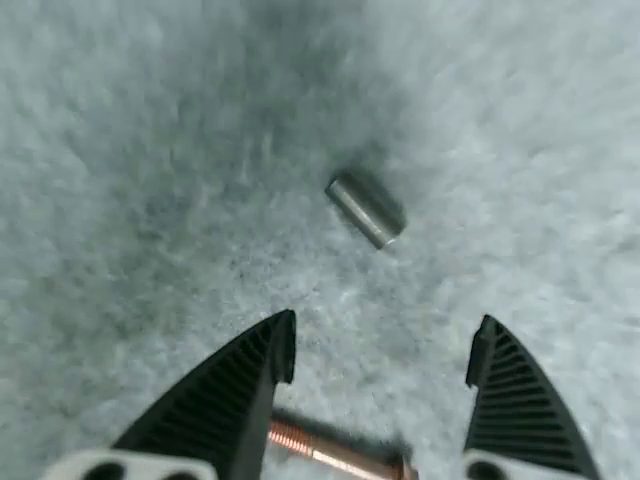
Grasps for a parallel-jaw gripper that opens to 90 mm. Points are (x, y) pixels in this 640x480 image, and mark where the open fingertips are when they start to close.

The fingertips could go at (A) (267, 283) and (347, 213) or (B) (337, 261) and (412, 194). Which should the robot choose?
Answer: B

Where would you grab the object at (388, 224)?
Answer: [[331, 239], [390, 184]]

